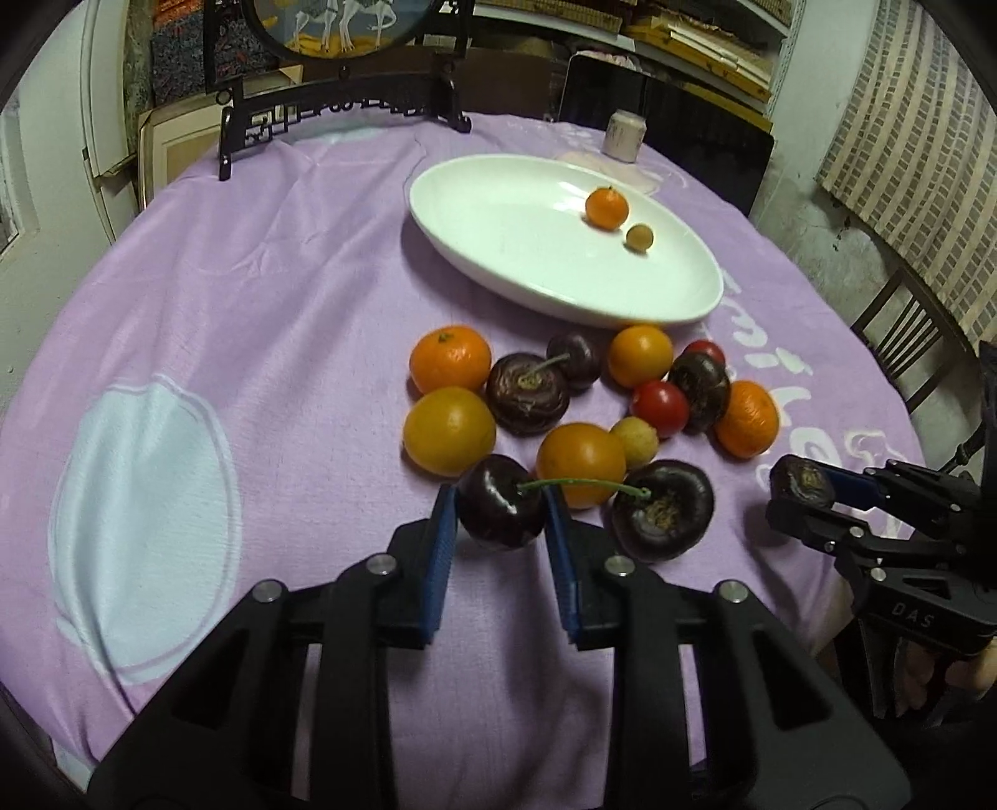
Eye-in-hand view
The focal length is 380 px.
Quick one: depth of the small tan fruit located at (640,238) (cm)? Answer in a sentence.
The small tan fruit located at (640,238) lies at roughly 30 centimeters from the camera.

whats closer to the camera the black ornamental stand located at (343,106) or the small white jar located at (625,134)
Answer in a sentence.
Comparing the black ornamental stand located at (343,106) and the small white jar located at (625,134), the smaller distance from the camera belongs to the black ornamental stand.

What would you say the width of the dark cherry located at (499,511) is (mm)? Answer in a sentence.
The physical width of the dark cherry located at (499,511) comes out to 26 millimeters.

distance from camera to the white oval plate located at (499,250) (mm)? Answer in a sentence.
In this image, the depth of the white oval plate located at (499,250) is roughly 264 millimeters.

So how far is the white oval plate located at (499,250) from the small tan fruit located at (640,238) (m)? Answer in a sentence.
The white oval plate located at (499,250) and the small tan fruit located at (640,238) are 0.13 meters apart.

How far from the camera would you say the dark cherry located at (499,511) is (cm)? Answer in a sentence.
The dark cherry located at (499,511) lies at roughly 11 centimeters from the camera.

